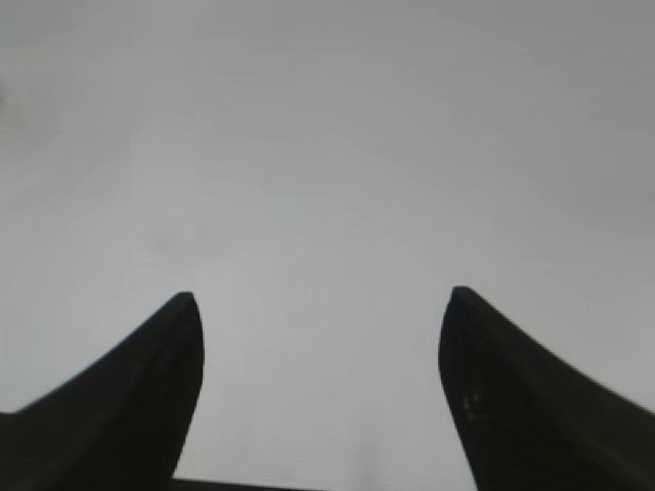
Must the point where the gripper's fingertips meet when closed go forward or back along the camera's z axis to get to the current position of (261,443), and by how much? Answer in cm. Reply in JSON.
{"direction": "forward", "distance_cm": 15.8}

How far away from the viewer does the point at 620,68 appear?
414 millimetres

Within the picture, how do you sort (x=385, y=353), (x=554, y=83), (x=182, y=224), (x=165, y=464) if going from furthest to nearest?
(x=554, y=83)
(x=182, y=224)
(x=385, y=353)
(x=165, y=464)

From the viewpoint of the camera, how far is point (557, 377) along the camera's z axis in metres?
0.082

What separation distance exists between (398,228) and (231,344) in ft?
0.435

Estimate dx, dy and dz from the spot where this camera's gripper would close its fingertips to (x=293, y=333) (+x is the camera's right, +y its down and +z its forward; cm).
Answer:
(-2.1, 4.0, 18.7)

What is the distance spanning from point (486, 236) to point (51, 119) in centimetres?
32.3

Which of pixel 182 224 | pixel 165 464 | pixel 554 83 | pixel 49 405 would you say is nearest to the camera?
pixel 49 405

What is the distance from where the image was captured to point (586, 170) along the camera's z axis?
0.368m

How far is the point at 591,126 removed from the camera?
38.6 centimetres

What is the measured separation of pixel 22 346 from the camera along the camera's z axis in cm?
29.8

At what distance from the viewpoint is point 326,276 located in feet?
1.066

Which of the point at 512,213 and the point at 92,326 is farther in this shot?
the point at 512,213

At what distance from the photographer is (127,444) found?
74mm

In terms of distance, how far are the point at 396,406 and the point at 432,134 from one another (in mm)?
198

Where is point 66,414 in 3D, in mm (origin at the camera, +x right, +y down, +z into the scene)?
(-37, 26, 70)

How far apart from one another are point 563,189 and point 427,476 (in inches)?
8.47

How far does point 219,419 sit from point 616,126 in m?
0.352

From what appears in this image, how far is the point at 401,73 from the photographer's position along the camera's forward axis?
1.324ft

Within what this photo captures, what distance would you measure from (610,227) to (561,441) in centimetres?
32.3

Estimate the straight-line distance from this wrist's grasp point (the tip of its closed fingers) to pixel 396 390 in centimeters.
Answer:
19.1

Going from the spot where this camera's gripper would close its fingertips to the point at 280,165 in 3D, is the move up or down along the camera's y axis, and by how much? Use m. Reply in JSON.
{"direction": "up", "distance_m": 0.070}

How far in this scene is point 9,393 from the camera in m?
0.287

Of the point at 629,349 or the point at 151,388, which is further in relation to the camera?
the point at 629,349

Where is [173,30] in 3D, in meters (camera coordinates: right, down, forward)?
(-0.128, -0.161, 0.415)

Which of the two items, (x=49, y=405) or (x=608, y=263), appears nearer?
(x=49, y=405)

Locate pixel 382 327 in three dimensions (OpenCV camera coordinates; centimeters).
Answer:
(3.3, 6.3, 31.1)
